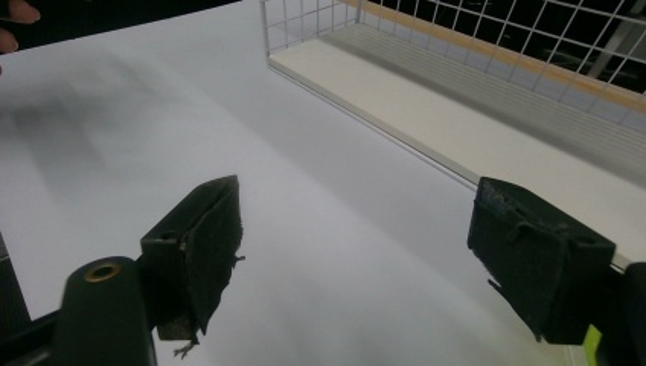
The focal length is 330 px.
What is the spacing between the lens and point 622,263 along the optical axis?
201 millimetres

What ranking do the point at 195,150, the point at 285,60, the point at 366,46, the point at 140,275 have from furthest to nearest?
the point at 366,46 > the point at 285,60 > the point at 195,150 > the point at 140,275

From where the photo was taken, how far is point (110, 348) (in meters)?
0.046

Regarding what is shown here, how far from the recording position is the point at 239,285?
0.197 m

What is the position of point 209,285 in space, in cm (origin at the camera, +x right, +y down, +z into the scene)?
(-2.5, 2.3, 7.4)

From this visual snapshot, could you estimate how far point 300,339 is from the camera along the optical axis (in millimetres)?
176

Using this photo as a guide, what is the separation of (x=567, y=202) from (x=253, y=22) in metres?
0.442

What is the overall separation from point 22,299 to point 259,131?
0.196m

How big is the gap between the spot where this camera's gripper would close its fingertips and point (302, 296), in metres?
0.101

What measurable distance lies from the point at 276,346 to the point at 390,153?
17.9 centimetres

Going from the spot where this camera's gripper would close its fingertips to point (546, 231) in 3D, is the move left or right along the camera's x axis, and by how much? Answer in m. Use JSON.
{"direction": "right", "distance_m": 0.039}

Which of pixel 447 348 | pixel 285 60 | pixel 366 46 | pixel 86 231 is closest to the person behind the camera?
pixel 447 348

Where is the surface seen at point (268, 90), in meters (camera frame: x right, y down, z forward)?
(-0.056, -0.099, 0.350)

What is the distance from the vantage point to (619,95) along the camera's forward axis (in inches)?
14.52

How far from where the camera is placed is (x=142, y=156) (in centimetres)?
27.2

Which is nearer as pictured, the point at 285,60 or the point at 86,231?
the point at 86,231

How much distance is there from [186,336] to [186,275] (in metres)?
0.015

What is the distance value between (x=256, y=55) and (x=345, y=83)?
5.36 inches

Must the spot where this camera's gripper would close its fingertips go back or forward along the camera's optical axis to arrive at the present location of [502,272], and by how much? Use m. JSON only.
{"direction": "back", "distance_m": 0.029}

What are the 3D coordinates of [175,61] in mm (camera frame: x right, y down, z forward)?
(-171, -144, 387)

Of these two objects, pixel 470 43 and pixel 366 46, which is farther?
pixel 470 43

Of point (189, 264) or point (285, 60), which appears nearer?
point (189, 264)

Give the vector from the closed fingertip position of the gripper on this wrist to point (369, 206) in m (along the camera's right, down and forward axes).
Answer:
(0.026, 0.008, 0.130)

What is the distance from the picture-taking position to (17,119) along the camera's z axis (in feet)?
0.985

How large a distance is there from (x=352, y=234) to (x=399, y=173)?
0.243 ft

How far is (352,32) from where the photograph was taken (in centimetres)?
42.2

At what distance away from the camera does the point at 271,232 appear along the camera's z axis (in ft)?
0.735
